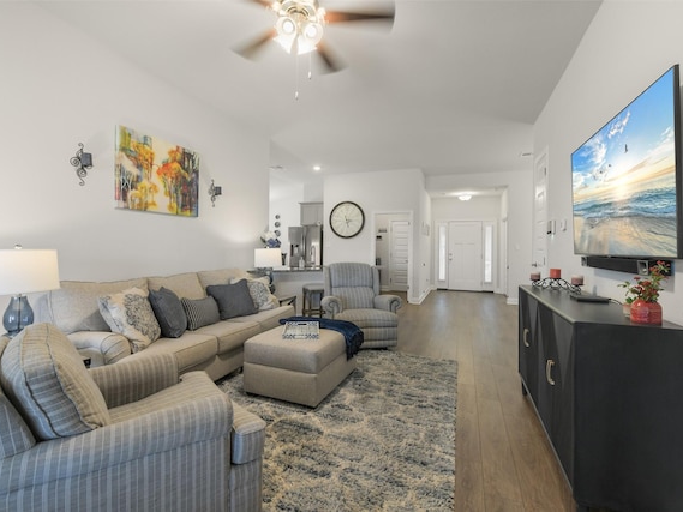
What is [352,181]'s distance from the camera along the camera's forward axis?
732 centimetres

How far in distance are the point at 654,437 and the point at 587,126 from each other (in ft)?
6.94

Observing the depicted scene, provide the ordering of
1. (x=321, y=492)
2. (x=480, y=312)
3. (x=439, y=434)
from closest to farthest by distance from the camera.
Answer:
1. (x=321, y=492)
2. (x=439, y=434)
3. (x=480, y=312)

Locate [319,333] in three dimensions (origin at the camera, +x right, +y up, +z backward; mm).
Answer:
(-185, -653, -2775)

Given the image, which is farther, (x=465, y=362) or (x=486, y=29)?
(x=465, y=362)

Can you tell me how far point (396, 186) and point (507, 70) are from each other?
153 inches

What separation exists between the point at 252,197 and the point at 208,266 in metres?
1.29

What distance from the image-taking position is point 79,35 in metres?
2.56

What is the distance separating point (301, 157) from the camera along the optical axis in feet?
19.8

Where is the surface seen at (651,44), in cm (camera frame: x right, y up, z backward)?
(155, 106, -172)

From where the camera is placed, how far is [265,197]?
501 cm

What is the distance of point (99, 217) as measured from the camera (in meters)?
2.74

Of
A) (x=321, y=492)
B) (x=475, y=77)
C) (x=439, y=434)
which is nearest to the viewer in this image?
(x=321, y=492)

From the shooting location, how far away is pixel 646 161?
1.57m

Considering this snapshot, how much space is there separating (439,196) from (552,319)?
7502mm

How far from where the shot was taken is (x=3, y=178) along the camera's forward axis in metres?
2.13

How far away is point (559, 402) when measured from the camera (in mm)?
1661

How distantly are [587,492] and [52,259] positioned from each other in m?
2.98

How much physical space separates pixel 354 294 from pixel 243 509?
310 centimetres

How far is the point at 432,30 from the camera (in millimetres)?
2522

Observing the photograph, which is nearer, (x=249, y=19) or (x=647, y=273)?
(x=647, y=273)

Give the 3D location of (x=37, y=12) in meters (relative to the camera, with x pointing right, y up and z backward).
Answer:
(-2.18, 1.75, -2.30)

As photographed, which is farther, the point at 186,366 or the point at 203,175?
the point at 203,175
